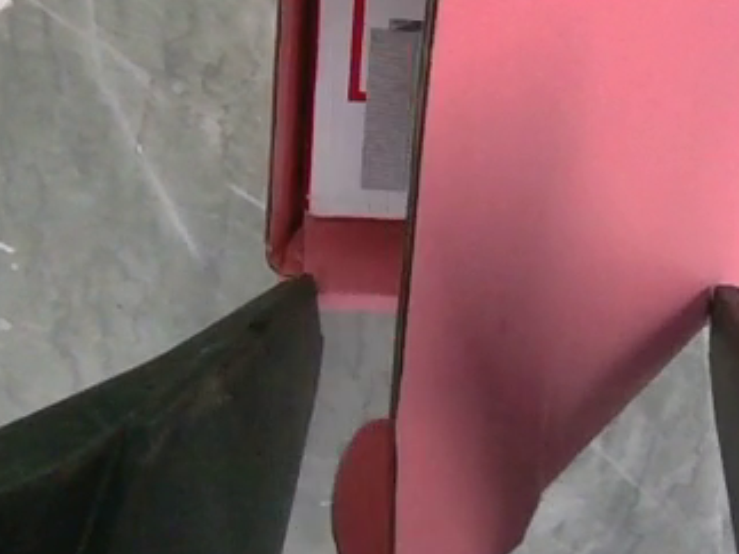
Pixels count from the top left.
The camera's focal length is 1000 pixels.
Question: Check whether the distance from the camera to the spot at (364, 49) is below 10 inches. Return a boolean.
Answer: True

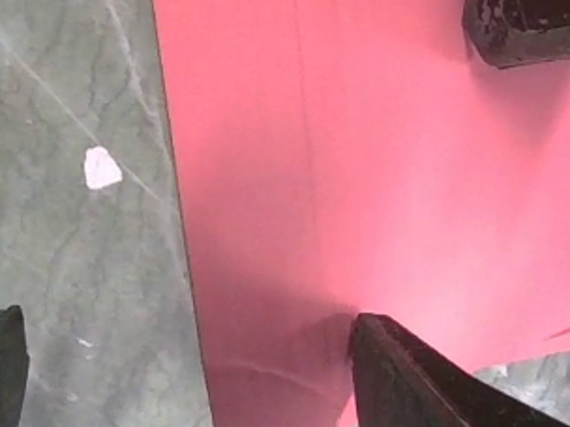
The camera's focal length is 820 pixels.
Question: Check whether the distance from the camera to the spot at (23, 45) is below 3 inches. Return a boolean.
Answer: False

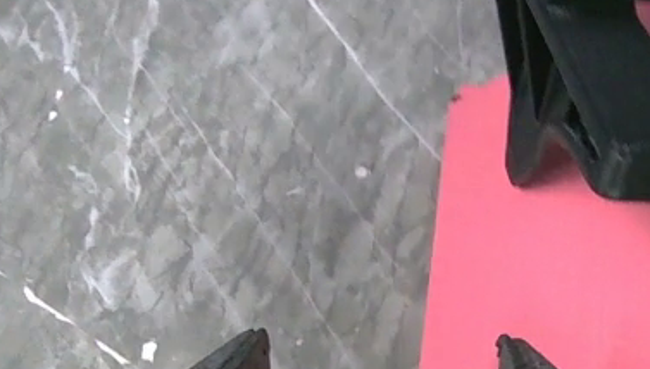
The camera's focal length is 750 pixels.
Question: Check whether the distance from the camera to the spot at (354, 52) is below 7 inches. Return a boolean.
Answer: False

